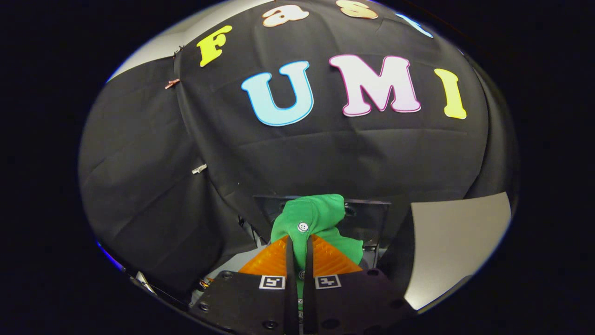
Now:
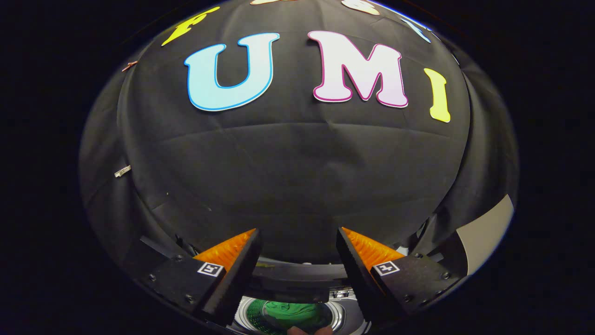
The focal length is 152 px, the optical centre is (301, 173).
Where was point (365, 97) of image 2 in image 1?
[382, 108]
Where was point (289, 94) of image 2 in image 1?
[327, 113]
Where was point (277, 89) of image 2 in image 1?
[319, 110]
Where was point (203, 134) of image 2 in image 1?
[271, 141]
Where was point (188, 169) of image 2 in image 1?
[260, 164]
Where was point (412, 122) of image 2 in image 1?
[427, 122]
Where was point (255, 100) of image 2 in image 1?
[305, 117]
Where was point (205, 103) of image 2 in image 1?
[270, 120]
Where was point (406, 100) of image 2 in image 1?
[419, 104]
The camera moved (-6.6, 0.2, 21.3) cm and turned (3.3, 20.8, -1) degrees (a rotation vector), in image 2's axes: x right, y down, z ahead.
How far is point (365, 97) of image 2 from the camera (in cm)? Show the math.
Same point in image 1: (382, 108)
Lens distortion: too large to triangulate
Depth ≈ 37.2 cm
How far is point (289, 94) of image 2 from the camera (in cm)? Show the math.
Same point in image 1: (327, 113)
Lens distortion: too large to triangulate
Depth ≈ 36.2 cm
